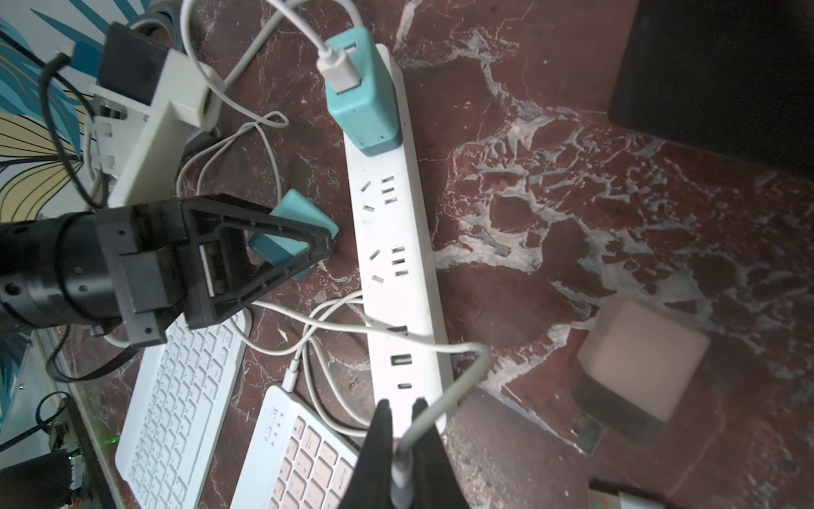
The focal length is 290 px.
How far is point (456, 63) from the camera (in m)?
0.188
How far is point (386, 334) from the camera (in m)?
0.162
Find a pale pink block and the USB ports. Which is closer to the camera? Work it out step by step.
Pale pink block: at (638, 361), depth ~ 10.2 cm
USB ports: at (401, 359), depth ~ 15.9 cm
Depths: 10.2 < 15.9
Closer: pale pink block
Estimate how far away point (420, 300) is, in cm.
15.7
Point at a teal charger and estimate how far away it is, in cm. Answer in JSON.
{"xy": [363, 110], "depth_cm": 13.6}
